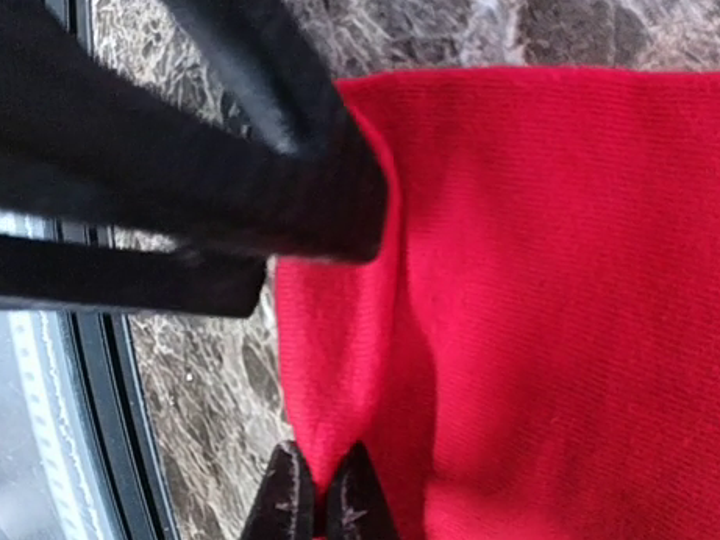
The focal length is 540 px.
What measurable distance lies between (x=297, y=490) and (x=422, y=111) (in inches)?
2.16

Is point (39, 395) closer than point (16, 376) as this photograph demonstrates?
Yes

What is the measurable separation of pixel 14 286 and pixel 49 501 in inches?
9.38

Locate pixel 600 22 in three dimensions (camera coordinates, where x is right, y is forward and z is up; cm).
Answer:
(3.1, 6.0, 3.2)

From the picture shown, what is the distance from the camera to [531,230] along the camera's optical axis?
6.6 cm

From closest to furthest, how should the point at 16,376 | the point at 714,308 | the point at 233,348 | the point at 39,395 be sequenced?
the point at 714,308 → the point at 233,348 → the point at 39,395 → the point at 16,376

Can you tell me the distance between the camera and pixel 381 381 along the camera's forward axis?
0.080m

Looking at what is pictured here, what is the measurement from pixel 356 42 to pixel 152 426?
121 mm

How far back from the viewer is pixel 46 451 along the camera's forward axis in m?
0.215

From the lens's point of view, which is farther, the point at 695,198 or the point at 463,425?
the point at 463,425

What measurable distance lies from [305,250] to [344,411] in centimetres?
2.8

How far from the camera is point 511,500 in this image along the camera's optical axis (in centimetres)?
7.1

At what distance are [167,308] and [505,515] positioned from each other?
0.197 feet

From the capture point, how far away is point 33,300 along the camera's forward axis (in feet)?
0.205

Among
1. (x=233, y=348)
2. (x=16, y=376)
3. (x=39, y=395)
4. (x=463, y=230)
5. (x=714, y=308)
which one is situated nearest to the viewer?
(x=714, y=308)

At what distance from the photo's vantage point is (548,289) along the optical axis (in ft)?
0.215

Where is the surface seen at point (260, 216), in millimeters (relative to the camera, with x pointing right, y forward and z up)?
(-10, 54, 6)

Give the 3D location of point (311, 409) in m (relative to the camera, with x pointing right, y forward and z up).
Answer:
(-0.007, 0.077, -0.021)

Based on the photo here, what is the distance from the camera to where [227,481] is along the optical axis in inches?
4.89

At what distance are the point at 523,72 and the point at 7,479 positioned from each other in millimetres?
400

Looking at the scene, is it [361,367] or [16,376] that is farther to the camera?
[16,376]

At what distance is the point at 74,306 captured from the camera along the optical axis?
0.068m

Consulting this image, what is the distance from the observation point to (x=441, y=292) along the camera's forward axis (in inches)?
3.01
